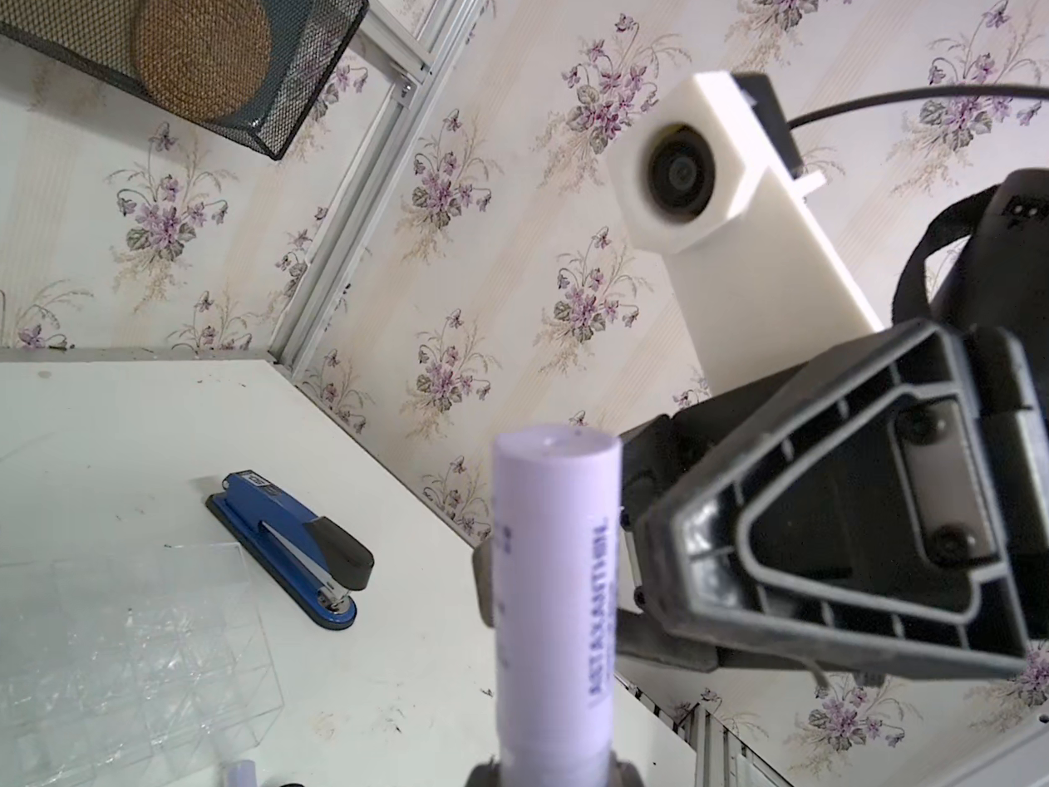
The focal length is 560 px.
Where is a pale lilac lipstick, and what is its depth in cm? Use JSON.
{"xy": [551, 586], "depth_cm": 6.8}
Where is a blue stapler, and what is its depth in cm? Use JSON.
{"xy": [297, 549], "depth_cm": 46.0}
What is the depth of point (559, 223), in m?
0.704
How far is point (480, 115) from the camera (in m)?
0.704
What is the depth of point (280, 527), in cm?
46.2
